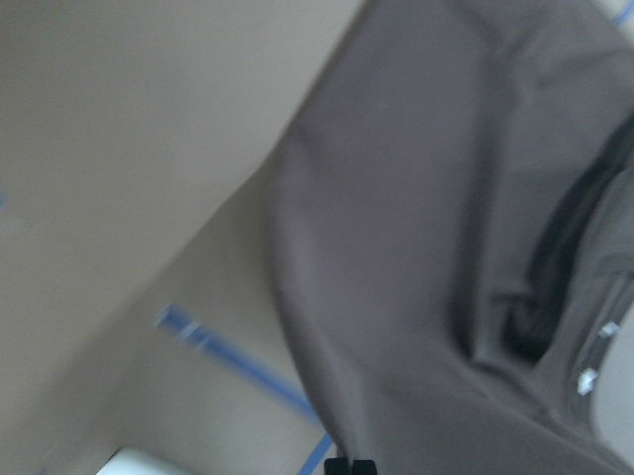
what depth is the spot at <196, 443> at Roughly 31cm
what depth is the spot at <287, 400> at Roughly 32cm
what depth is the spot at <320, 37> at Roughly 30cm
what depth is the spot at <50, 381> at Roughly 27cm
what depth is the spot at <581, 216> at Roughly 39cm
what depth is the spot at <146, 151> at Roughly 27cm
